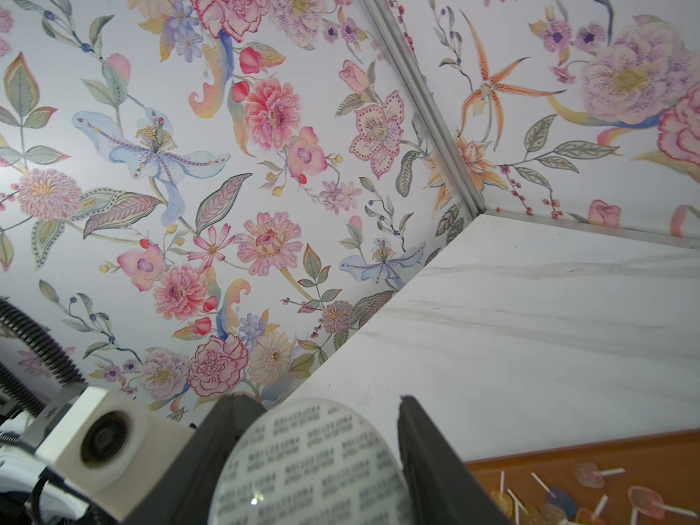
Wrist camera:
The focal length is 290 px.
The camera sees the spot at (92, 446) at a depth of 11.2 cm.
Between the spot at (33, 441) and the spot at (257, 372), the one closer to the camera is the spot at (33, 441).
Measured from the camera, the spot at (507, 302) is 55.4 cm away.
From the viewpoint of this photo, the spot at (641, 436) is 34.4 cm away.
